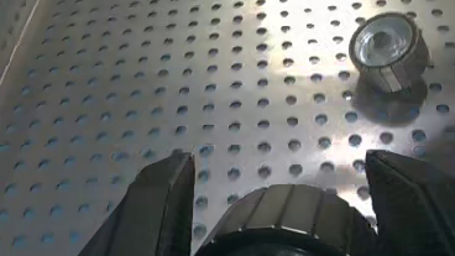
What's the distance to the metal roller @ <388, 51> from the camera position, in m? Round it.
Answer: Measured from the camera, the metal roller @ <388, 51> is 0.24 m away.
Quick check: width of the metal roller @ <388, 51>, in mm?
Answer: For the metal roller @ <388, 51>, the width is 33 mm.
